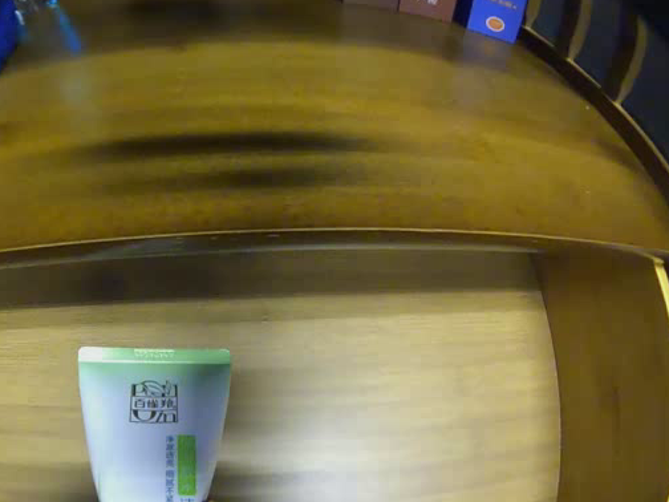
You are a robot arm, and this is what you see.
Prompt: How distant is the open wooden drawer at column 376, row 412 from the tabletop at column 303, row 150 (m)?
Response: 0.158m

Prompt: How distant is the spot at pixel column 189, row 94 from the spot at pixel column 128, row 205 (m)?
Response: 0.062m

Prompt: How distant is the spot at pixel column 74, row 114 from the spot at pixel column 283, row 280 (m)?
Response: 0.146m

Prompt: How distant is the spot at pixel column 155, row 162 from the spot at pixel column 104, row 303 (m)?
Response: 0.128m

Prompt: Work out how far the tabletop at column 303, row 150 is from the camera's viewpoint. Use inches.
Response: 5.5in

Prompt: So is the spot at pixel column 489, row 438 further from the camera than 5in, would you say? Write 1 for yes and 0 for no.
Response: 1

